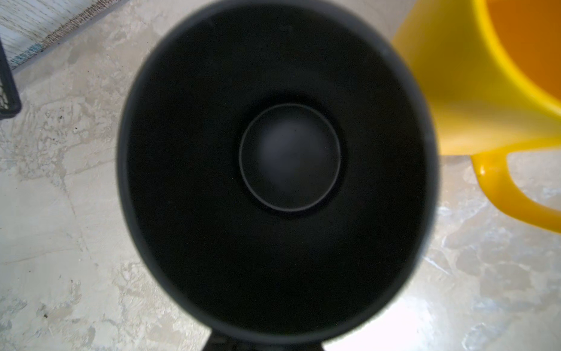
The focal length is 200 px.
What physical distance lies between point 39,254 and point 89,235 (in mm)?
75

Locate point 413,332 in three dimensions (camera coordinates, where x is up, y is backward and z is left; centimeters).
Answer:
(-10.4, -15.4, -9.4)

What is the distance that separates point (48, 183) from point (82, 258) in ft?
0.28

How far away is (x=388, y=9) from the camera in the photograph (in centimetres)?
14.5

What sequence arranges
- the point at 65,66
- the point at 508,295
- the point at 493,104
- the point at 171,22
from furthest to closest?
the point at 65,66, the point at 171,22, the point at 508,295, the point at 493,104

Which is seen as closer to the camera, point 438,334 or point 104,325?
point 438,334

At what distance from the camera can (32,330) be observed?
214mm

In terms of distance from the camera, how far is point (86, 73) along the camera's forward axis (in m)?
0.19

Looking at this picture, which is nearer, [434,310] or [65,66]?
[434,310]

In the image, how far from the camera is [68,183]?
0.648ft

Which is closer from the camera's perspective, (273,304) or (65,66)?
(273,304)

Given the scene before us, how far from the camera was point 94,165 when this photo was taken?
0.627 ft

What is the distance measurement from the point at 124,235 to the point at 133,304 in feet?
0.21

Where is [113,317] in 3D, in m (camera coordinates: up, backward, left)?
(-0.132, -0.195, 0.166)

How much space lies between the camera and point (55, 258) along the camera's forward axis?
205 millimetres

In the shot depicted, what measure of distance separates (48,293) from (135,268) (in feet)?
0.39

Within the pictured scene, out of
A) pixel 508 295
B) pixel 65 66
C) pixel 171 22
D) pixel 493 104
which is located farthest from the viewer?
pixel 65 66

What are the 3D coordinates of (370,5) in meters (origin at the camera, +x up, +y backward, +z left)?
(0.116, -0.147, -0.065)

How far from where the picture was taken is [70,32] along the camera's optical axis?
0.627ft

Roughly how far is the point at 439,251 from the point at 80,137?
1.078 feet

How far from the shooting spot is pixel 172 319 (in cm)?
18.5

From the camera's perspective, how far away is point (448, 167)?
145 mm

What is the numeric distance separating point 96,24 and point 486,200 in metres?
0.36
